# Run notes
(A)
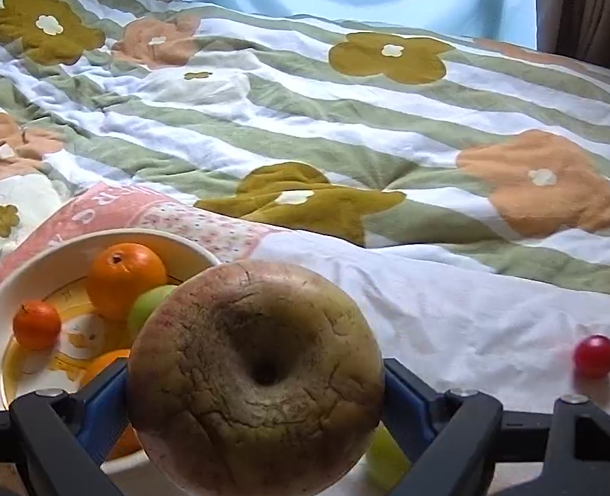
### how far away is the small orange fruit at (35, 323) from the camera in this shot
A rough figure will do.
311 mm

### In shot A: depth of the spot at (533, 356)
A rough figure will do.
325 mm

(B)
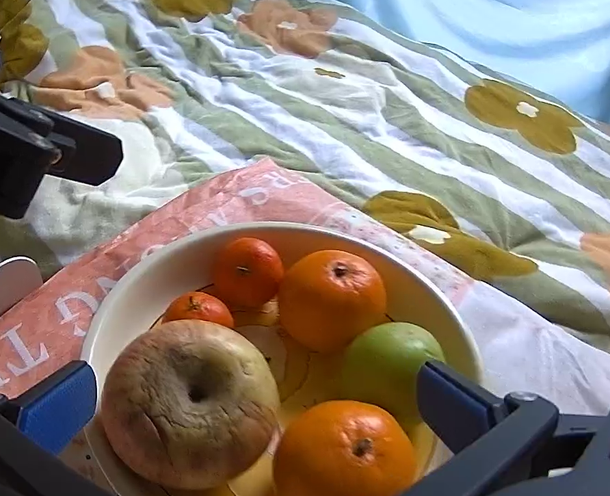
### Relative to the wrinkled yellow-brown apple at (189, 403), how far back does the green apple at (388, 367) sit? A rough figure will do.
46 mm

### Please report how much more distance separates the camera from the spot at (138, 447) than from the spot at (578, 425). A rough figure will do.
87 mm

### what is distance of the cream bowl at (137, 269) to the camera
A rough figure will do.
258 mm

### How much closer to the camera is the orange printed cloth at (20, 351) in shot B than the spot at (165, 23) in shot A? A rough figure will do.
992 mm

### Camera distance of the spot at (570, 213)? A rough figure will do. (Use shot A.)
708 mm

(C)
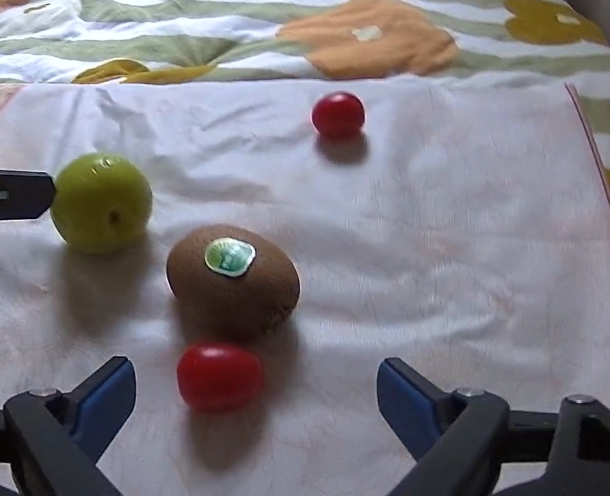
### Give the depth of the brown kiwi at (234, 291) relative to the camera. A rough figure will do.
207 mm

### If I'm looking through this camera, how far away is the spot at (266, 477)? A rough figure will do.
187 mm

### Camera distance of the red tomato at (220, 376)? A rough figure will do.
195 mm

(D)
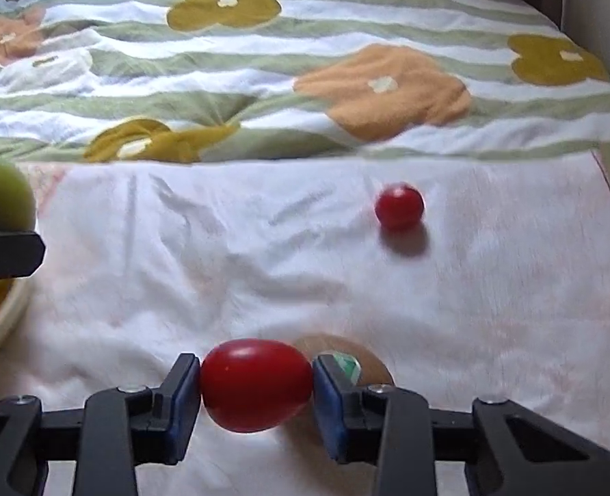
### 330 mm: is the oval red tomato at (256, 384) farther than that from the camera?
no

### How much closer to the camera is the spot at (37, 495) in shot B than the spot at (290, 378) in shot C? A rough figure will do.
158 mm

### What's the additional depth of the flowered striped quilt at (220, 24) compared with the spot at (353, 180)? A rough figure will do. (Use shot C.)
511 mm

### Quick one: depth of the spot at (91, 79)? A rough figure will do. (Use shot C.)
722 mm

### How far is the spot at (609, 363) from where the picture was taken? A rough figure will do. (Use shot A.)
297 mm

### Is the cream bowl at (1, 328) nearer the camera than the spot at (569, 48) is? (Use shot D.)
yes

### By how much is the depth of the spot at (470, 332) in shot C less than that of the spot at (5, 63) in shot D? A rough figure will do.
772 mm

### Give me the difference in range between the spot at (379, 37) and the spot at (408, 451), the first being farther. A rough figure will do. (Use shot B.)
899 mm

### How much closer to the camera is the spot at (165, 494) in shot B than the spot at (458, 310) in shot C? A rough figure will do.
50 mm

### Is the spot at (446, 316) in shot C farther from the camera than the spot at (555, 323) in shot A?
no

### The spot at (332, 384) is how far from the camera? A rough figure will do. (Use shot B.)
259 mm

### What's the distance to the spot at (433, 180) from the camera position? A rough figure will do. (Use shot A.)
771 mm

